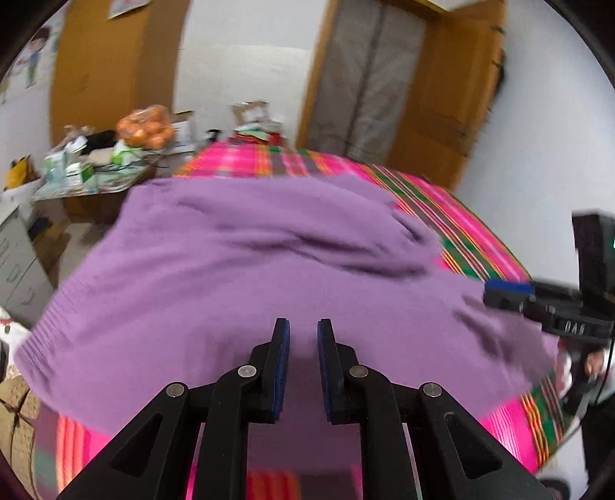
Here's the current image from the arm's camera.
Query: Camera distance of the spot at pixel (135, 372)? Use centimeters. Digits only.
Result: 12
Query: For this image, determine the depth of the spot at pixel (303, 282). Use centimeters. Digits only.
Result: 21
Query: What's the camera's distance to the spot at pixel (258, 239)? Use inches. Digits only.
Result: 9
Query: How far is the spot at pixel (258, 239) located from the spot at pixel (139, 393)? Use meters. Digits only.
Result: 0.17
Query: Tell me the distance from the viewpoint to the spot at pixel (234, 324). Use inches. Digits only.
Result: 6
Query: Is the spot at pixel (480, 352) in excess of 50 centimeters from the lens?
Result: no
